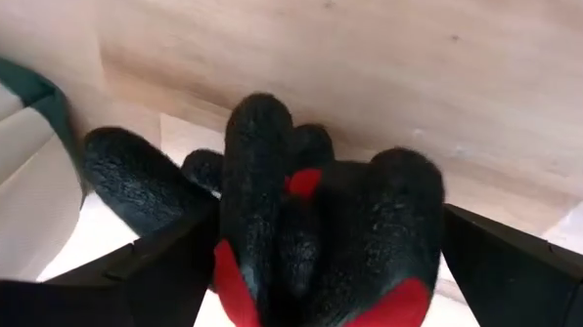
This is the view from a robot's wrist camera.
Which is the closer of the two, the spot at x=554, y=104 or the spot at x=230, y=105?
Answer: The spot at x=554, y=104.
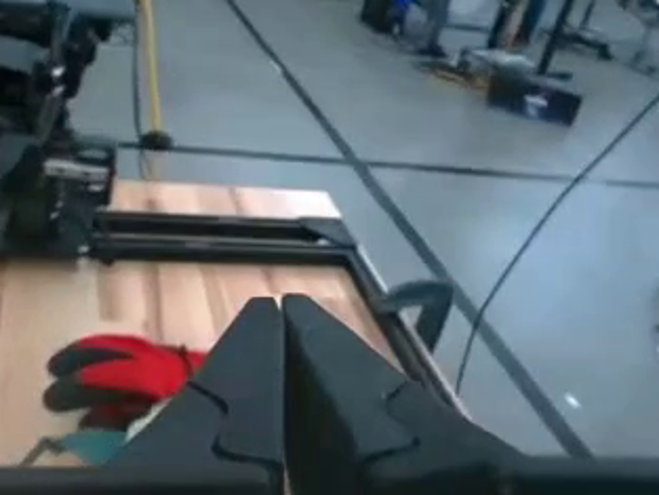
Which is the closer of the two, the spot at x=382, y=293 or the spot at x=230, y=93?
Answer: The spot at x=382, y=293.
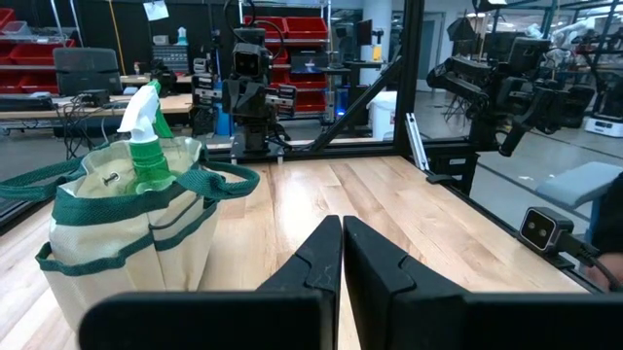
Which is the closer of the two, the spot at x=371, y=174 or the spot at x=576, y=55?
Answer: The spot at x=371, y=174.
